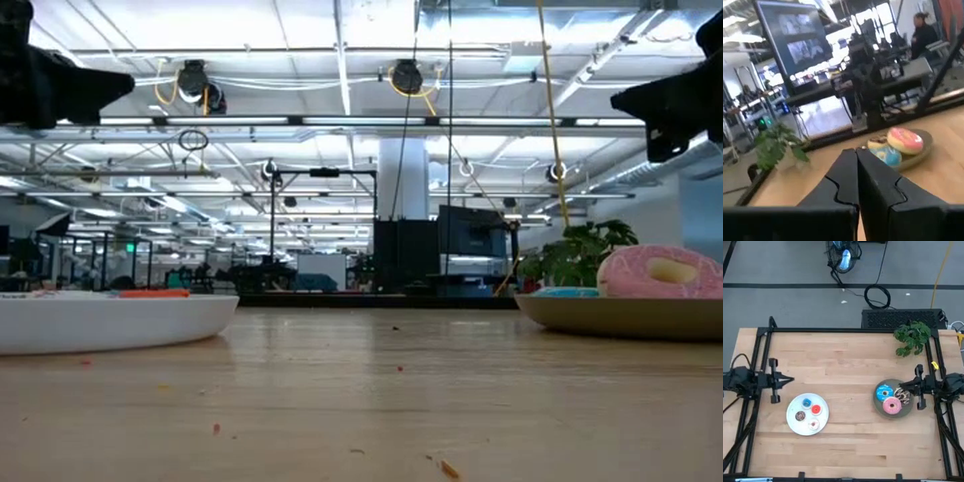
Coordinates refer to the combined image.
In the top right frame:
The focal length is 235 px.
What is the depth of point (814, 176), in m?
0.591
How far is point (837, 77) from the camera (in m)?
0.617
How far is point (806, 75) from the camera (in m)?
1.341
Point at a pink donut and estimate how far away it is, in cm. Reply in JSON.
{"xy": [905, 140], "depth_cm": 51.2}
